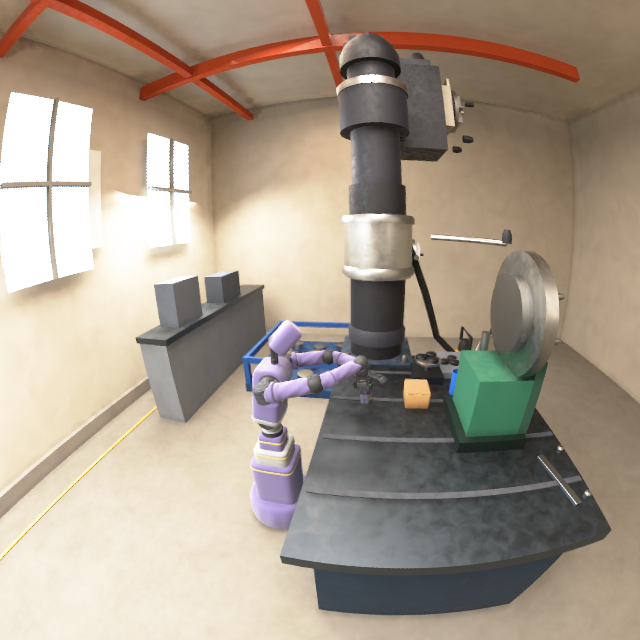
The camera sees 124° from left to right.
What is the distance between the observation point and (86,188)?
2063mm

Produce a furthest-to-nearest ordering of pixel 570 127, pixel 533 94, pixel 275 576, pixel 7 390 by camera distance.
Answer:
pixel 570 127, pixel 533 94, pixel 7 390, pixel 275 576

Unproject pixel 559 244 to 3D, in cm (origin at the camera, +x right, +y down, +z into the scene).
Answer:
(407.6, -128.5, 378.3)

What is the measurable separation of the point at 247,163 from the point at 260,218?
3.280 ft

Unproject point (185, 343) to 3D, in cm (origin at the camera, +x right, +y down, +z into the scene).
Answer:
(-131.7, 23.0, 269.8)

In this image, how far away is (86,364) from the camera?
237.0 cm

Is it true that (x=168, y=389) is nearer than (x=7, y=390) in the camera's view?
No

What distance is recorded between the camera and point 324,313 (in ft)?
16.212

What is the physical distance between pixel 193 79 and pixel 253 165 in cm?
201.3

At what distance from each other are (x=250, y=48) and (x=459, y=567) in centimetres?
415.8

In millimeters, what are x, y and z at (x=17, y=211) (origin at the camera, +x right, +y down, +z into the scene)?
(-2421, -868, 1365)

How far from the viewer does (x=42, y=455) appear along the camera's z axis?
5.468ft

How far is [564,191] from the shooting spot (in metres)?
3.485

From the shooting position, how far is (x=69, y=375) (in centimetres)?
213.8

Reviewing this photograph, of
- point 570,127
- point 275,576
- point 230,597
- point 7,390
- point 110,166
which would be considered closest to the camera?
point 230,597

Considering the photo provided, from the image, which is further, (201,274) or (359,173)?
(201,274)

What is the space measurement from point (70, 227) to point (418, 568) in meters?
3.333

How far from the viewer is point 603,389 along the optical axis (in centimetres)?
254.7

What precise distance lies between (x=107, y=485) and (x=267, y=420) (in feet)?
5.613

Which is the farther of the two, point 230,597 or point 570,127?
point 570,127

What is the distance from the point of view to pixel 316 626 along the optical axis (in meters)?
0.918

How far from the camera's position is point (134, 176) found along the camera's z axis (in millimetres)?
2825

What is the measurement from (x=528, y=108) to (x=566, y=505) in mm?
5396
